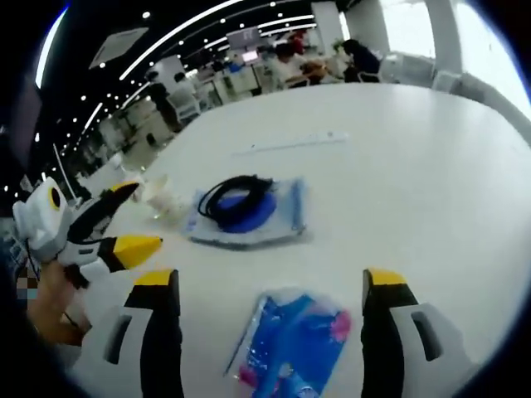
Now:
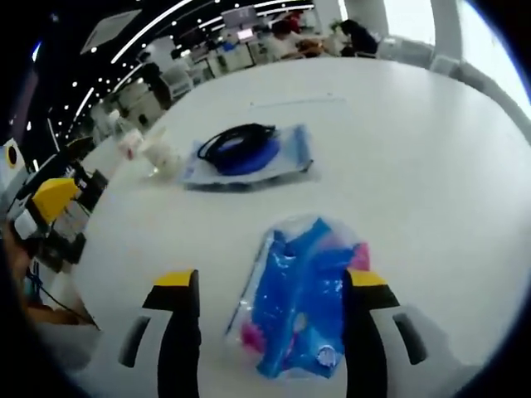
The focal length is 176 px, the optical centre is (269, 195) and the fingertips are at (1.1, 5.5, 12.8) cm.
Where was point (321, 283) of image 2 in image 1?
[308, 339]
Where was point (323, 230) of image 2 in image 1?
[309, 301]
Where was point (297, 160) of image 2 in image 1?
[292, 222]
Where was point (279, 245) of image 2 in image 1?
[271, 307]
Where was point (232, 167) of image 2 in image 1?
[231, 224]
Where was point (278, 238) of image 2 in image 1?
[271, 301]
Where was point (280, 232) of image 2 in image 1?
[271, 298]
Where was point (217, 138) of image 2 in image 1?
[218, 188]
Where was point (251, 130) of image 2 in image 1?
[250, 183]
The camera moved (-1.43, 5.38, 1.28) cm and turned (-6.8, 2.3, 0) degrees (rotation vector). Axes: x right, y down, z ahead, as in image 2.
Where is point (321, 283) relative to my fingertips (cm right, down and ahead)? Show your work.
In image 1: (308, 339)
Lens distortion: too large to triangulate
Estimated depth ~ 12.8 cm
Right of the camera ~ 4.3 cm
Down from the camera ~ 7.3 cm
Offset = (right, down, depth) - fingertips = (4.3, 7.3, 12.8) - (1.1, 5.5, 12.8) = (3.2, 1.8, 0.0) cm
Between the fingers? maybe
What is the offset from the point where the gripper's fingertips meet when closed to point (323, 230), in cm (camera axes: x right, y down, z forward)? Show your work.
In image 1: (309, 301)
Lens distortion: too large to triangulate
Estimated depth ~ 13.6 cm
Right of the camera ~ 4.4 cm
Down from the camera ~ 2.8 cm
Offset = (right, down, depth) - fingertips = (4.4, 2.8, 13.6) - (1.1, 5.5, 12.8) = (3.3, -2.7, 0.8) cm
Between the fingers? no
